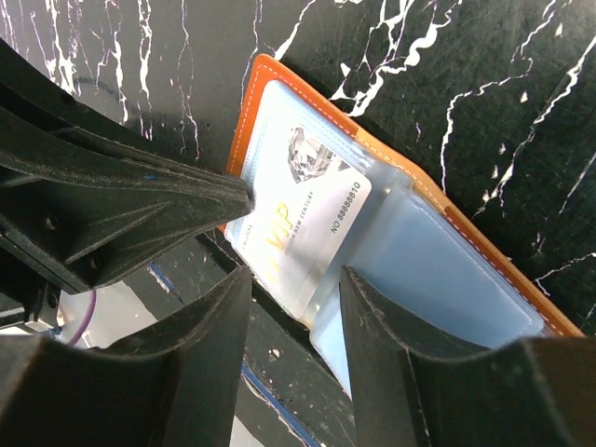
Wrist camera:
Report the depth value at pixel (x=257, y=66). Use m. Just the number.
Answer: 0.160
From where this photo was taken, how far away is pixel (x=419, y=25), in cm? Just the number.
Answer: 11.5
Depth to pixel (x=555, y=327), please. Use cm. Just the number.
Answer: 11.0
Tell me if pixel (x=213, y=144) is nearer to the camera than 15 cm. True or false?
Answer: False
